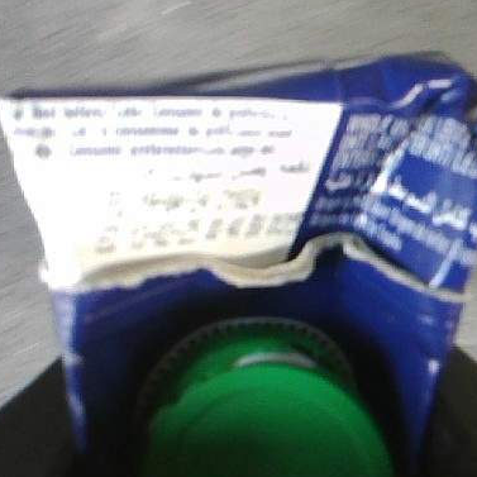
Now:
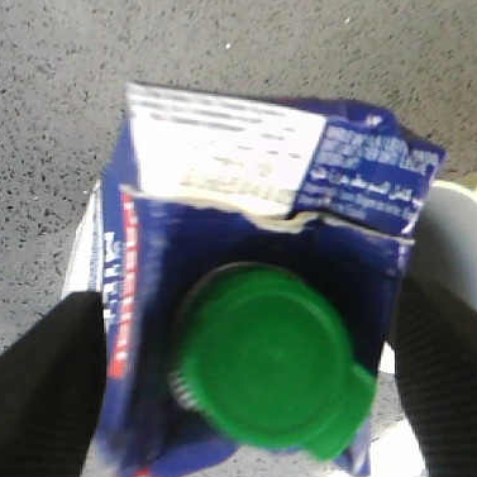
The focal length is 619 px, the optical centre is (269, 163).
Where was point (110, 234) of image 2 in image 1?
moved
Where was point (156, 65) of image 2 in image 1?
hidden
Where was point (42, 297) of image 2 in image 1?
hidden
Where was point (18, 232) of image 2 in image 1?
hidden
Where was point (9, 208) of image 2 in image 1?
hidden
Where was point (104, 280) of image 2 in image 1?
moved
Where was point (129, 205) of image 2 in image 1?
moved
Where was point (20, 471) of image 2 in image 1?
on the gripper
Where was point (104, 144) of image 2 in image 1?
hidden
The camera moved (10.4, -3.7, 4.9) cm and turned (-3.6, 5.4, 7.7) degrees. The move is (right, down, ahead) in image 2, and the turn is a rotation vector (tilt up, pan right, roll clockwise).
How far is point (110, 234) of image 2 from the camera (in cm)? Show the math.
Match in image 1: it moved, so can't triangulate
Depth by eye ~ 11.9 cm
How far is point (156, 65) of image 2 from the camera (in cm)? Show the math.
Match in image 1: hidden, so can't triangulate
Depth by eye ~ 34.5 cm
